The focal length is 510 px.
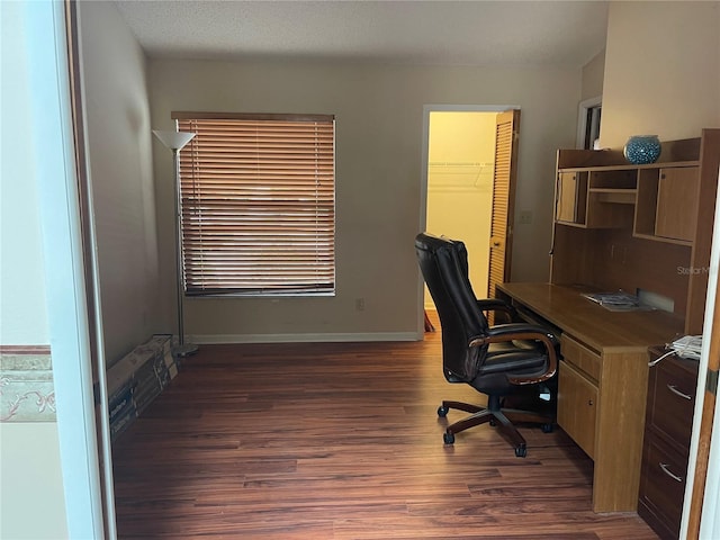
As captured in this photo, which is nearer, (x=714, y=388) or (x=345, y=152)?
(x=714, y=388)

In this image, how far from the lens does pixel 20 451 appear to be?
1.12m

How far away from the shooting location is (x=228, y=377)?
3869mm

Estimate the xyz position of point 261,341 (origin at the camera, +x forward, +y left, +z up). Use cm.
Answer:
(472, 91, -66)

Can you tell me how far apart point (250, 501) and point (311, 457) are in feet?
1.48

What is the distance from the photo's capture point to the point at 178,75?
4297 millimetres

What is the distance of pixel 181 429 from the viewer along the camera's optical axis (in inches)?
120

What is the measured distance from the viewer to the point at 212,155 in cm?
448

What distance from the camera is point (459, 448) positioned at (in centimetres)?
281

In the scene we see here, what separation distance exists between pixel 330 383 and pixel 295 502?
56.7 inches

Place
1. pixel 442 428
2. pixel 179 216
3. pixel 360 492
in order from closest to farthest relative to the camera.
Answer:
pixel 360 492, pixel 442 428, pixel 179 216

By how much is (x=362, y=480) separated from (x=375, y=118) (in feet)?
10.1

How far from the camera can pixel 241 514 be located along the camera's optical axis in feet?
7.38

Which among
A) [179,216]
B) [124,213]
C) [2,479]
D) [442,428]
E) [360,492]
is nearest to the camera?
[2,479]

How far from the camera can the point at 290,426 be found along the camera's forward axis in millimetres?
3068

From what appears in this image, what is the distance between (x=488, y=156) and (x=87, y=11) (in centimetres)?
399

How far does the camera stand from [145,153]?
4.20 meters

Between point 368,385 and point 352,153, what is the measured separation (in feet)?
6.70

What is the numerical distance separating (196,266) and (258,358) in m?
1.05

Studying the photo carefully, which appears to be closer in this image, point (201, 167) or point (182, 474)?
point (182, 474)

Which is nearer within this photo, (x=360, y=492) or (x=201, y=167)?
(x=360, y=492)

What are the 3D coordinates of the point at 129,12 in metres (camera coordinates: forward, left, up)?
(3.60, 1.62, 1.82)

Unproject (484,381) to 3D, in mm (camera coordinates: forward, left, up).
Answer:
(2707, -661, -595)
